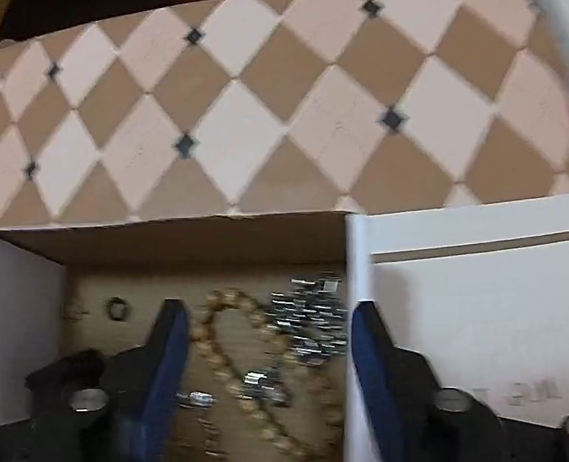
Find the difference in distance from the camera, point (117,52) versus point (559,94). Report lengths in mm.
72
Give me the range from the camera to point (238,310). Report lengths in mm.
228
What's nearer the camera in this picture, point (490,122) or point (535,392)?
point (535,392)
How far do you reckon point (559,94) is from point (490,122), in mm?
53
